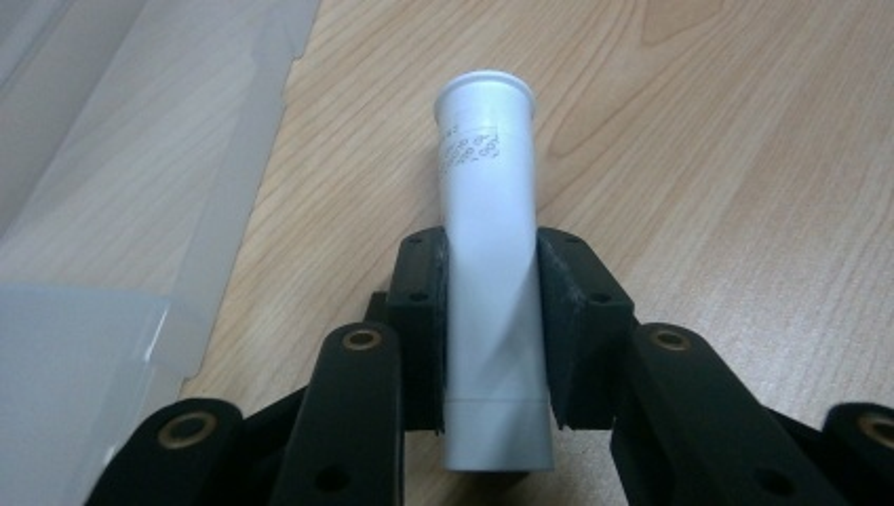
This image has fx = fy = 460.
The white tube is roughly 0.017 m across.
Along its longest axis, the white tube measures 0.075 m.
